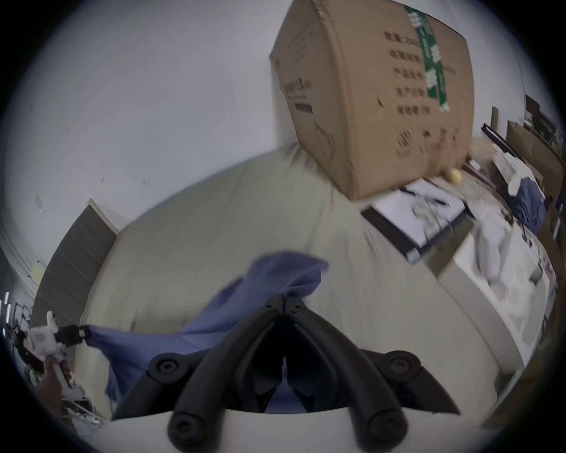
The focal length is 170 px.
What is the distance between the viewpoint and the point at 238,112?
0.693 m

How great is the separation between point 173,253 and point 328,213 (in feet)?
1.526

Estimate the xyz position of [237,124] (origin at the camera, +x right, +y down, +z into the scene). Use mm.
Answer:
(-231, -519, 735)

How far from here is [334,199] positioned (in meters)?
0.415

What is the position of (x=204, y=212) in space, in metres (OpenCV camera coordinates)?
(-0.286, -0.051, 0.566)

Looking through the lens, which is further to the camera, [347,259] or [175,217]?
[175,217]

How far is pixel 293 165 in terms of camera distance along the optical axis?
62.5cm

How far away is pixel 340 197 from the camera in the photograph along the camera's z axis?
416 millimetres

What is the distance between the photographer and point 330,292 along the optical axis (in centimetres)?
25.5

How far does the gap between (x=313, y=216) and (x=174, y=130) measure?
0.843 meters

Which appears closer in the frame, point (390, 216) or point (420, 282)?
point (420, 282)

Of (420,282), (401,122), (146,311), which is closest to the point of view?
(420,282)

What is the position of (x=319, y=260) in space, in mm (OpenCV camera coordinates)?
(69, 63, 302)

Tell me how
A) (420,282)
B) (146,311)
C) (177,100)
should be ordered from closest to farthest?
1. (420,282)
2. (146,311)
3. (177,100)

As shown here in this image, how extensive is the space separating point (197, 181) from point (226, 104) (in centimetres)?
46.7

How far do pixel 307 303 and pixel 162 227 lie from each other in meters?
0.682

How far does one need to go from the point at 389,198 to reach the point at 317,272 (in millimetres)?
257

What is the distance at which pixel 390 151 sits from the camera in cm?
30.5

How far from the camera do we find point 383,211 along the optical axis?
328 millimetres

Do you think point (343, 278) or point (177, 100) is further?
point (177, 100)

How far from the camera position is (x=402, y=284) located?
0.721ft

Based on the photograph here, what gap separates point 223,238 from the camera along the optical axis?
0.427 m

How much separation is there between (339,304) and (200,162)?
3.049ft
